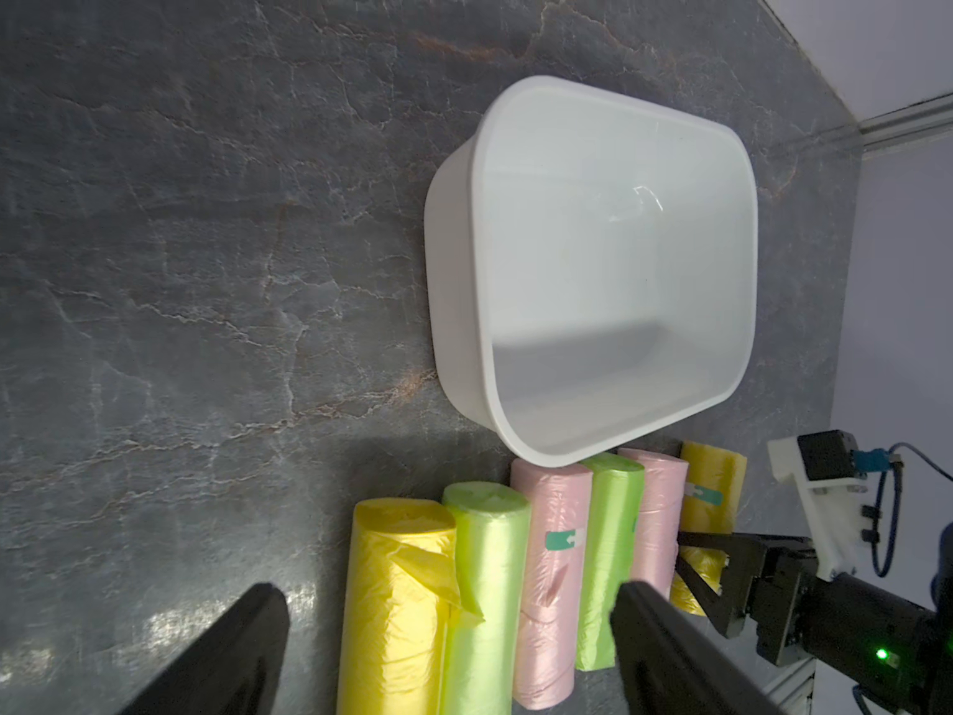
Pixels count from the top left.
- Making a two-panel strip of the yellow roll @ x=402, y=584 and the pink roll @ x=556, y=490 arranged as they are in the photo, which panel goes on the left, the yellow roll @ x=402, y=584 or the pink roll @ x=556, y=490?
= the yellow roll
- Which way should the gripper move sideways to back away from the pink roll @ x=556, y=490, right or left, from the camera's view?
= left
